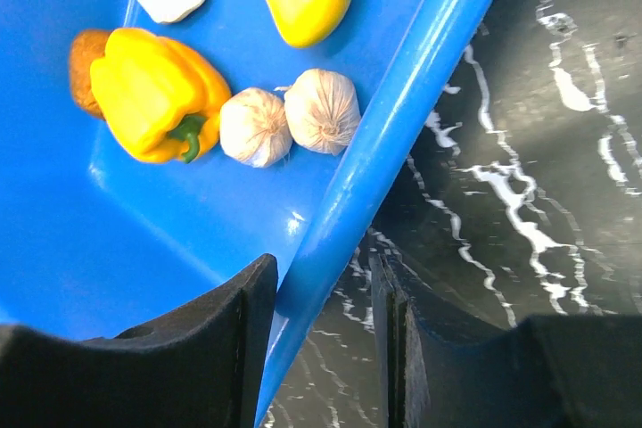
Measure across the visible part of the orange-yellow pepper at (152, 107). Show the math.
Physical size ≈ 7.6 cm
Opposite edges: (135, 158), (175, 41)
Size in pixels = √((175 - 135)² + (158 - 41)²) = 124 px
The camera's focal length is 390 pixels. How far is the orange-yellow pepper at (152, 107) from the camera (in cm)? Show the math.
Distance = focal length · physical size / size in pixels = 390 · 7.6 / 124 = 23.9 cm
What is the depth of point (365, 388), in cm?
28.2
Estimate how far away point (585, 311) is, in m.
0.217
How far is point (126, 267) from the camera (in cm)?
26.5
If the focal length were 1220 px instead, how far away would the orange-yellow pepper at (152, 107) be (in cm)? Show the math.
Distance = focal length · physical size / size in pixels = 1220 · 7.6 / 124 = 74.8 cm
